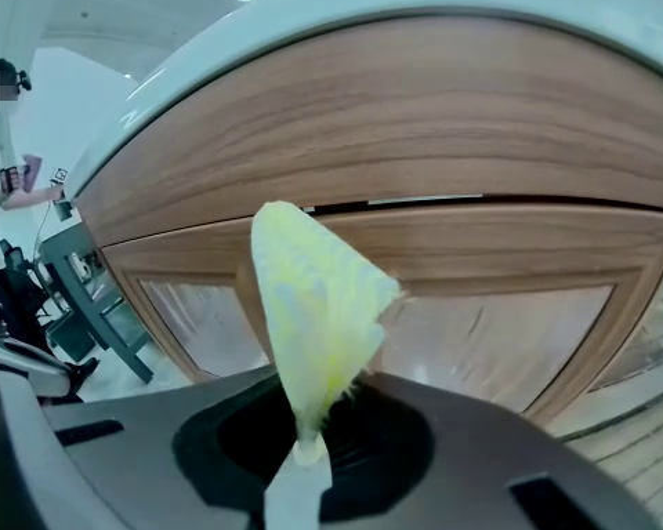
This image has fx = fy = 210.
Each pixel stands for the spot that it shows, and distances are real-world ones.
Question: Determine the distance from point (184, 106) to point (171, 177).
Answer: 4.2 cm

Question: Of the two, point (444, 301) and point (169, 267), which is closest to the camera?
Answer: Point (444, 301)

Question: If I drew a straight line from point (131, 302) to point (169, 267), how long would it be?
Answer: 17.3 cm

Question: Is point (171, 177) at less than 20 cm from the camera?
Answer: Yes

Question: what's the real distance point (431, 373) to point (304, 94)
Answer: 18.4 cm

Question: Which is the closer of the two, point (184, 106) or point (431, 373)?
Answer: Point (184, 106)

